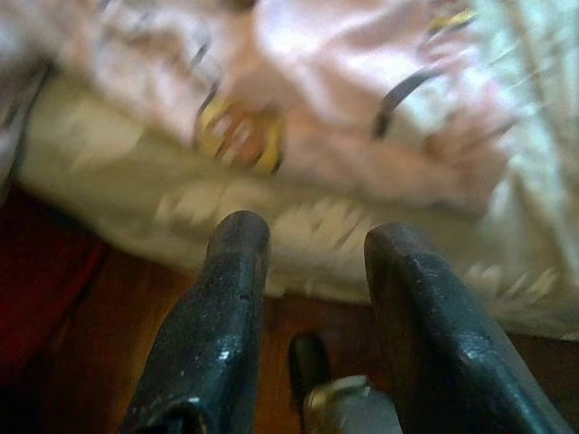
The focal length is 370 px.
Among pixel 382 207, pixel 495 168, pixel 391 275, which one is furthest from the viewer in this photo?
pixel 382 207

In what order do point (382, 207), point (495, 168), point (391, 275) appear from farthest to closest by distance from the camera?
1. point (382, 207)
2. point (495, 168)
3. point (391, 275)

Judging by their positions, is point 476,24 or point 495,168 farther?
point 476,24

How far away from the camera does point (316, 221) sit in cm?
28.7

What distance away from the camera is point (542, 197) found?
27.7 cm

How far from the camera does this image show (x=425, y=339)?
0.062m

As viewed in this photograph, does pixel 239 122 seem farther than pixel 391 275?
Yes

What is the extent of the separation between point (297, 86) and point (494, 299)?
0.824 ft

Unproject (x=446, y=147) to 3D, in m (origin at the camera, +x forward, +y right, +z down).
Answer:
(0.236, 0.100, -0.047)

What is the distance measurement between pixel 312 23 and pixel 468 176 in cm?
15.5

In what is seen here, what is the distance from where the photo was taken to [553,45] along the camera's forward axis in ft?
0.983

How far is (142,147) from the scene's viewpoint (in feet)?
0.905

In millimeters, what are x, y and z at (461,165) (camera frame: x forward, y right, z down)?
(239, 111, -36)

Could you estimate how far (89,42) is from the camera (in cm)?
25.8

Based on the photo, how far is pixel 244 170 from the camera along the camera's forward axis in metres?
0.271

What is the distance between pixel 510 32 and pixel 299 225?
0.241m

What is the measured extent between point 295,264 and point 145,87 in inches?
7.29

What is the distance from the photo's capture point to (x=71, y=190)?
29.8 cm

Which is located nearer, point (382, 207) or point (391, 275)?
point (391, 275)

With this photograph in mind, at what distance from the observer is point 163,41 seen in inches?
10.57

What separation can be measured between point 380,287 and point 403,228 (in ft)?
0.054

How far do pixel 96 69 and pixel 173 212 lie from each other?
0.387 ft

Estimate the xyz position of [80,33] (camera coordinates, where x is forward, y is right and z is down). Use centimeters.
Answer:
(25.6, -15.0, -13.3)
